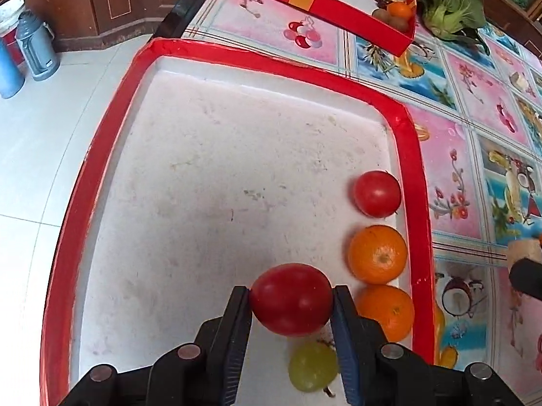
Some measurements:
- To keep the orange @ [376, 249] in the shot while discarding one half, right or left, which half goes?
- left
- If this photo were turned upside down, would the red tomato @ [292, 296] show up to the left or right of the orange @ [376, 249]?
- right
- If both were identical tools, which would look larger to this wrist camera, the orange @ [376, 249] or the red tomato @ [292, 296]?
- the red tomato
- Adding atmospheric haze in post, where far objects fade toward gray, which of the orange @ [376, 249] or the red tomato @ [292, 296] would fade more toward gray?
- the orange
